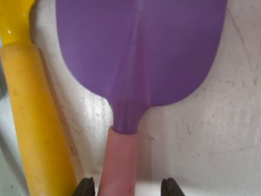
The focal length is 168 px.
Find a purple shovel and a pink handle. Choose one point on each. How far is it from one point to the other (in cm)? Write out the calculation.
Purple shovel: at (140, 21), depth ≈ 7.5 cm
Pink handle: at (117, 177), depth ≈ 8.2 cm
Offset in the image plane ≈ 6.9 cm
Depth offset = 8.2 - 7.5 = 0.7 cm
Distance = √(offset in the image plane² + depth offset²) = √(6.9² + 0.7²) = 6.9 cm
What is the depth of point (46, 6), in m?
0.09
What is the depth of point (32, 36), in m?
0.09
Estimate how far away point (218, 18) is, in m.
0.07
